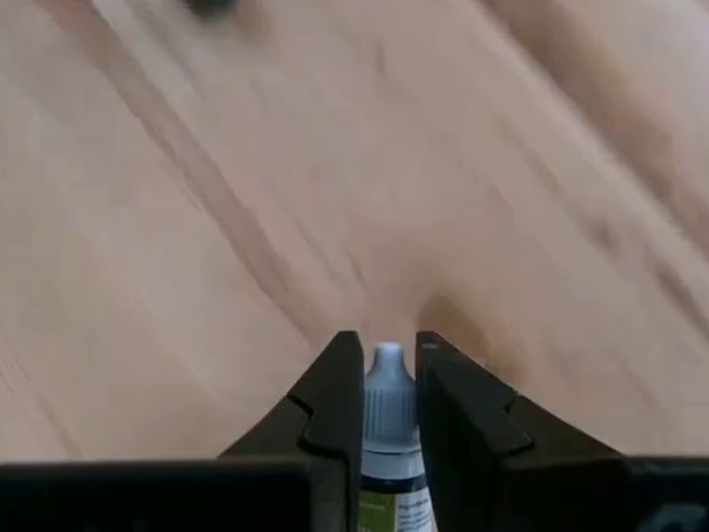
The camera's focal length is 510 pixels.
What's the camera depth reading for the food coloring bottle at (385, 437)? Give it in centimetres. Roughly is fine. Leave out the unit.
10
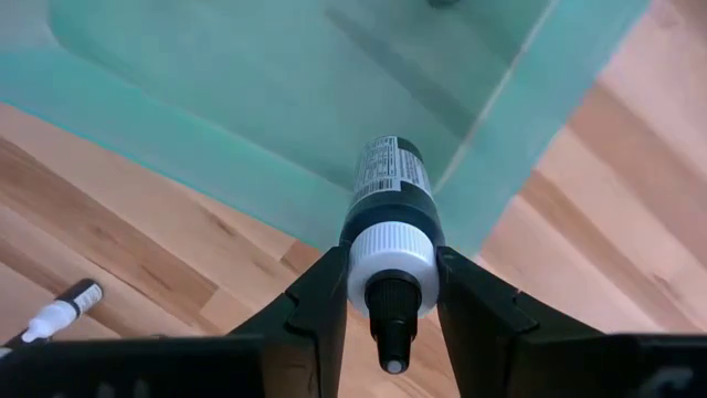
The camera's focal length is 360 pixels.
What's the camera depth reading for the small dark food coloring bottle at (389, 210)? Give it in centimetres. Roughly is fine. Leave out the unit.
11
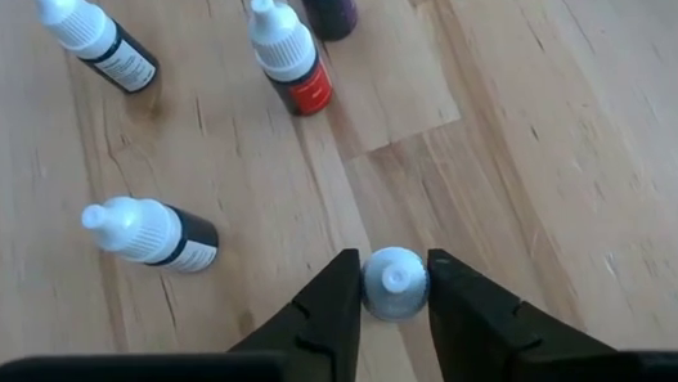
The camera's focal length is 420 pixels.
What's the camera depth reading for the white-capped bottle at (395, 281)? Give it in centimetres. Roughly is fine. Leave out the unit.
9
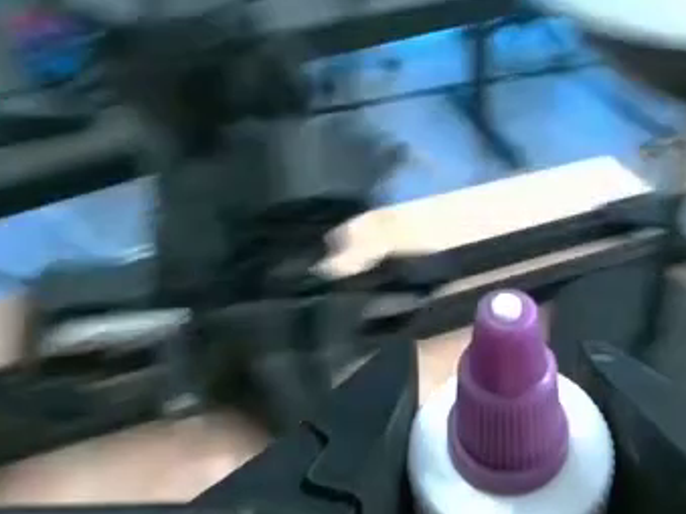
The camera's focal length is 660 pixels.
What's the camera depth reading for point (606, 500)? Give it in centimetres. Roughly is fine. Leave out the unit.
8
